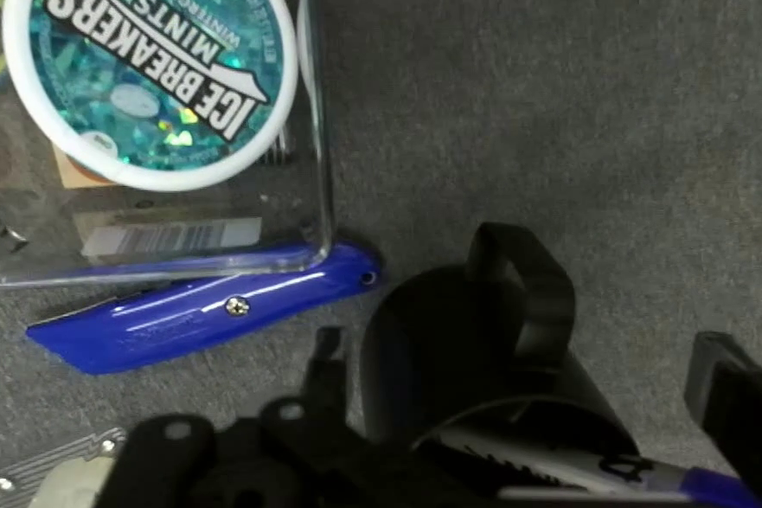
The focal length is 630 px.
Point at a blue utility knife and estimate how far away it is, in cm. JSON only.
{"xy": [199, 312], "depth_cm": 25.4}
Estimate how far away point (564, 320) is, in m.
0.191
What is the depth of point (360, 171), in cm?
25.1
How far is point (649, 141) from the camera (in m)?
0.261
